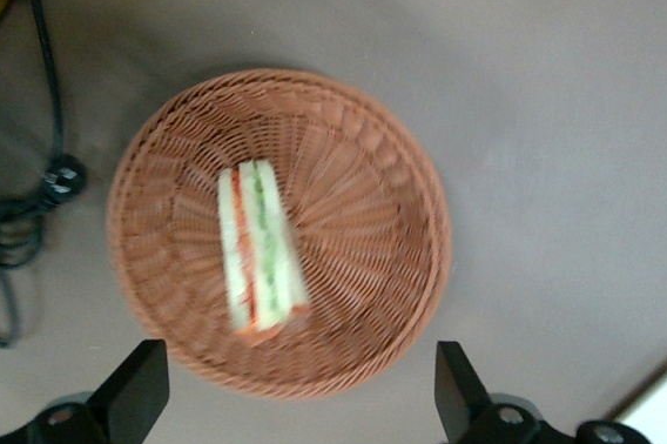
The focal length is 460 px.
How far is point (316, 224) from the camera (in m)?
0.42
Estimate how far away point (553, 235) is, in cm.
42.7
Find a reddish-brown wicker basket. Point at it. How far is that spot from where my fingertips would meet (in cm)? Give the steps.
Where the fingertips would meet: pixel (305, 347), depth ≈ 16.3 cm
Reddish-brown wicker basket: pixel (361, 188), depth ≈ 41.0 cm
Ahead = object depth - fingertip depth = 41.0 - 16.3 = 24.7 cm
Right of the fingertips ≈ 3.2 cm
Down from the fingertips ≈ -6.4 cm
Distance = sqrt(ahead^2 + right^2 + down^2) = sqrt(24.7^2 + 3.2^2 + (-6.4)^2) = 25.7 cm
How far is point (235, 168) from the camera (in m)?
0.41
